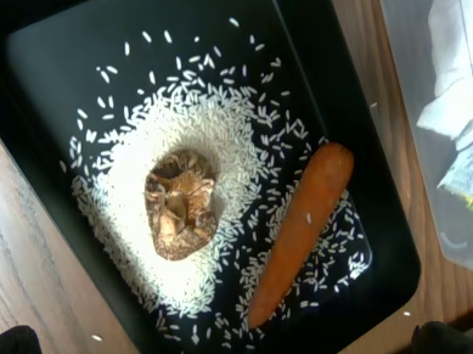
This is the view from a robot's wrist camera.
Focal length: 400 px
Of the carrot at (328, 169) and the black tray at (288, 13), the fingertips are closer to the carrot.
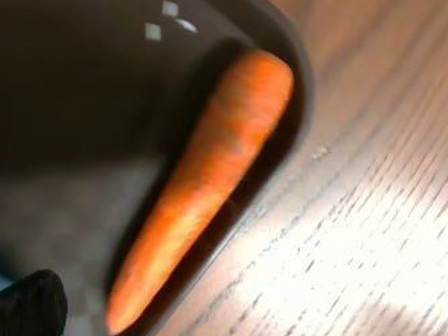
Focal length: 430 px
Of the brown serving tray at (30, 106) and the orange carrot at (248, 99), the fingertips are closer to the orange carrot.
